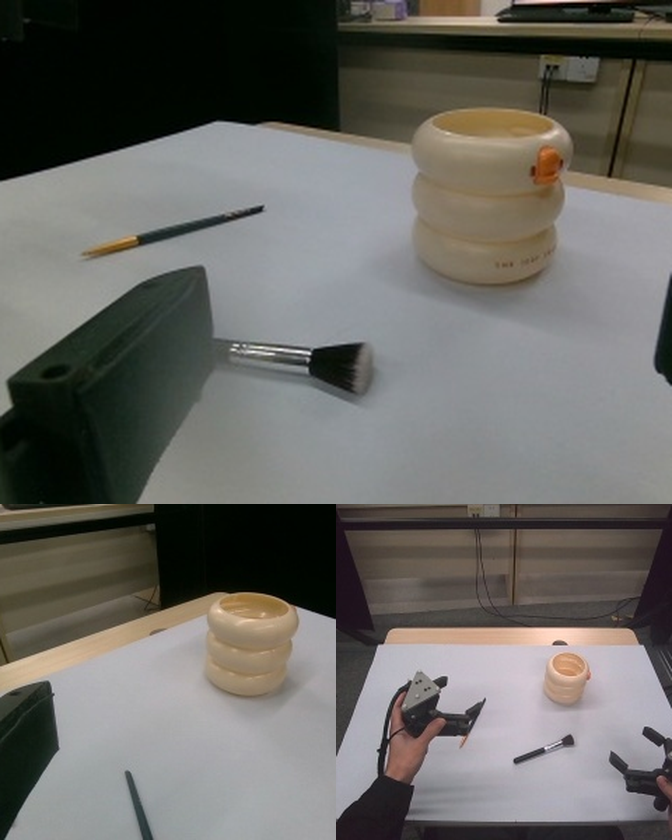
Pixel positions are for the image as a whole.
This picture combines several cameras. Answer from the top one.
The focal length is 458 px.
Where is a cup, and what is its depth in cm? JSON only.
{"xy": [485, 198], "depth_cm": 27.4}
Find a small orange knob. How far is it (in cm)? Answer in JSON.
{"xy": [547, 164], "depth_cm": 26.0}
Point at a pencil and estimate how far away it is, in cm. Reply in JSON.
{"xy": [173, 229], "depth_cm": 37.9}
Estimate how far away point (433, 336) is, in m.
0.263
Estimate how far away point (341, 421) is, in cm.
21.3
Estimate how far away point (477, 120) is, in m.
0.329
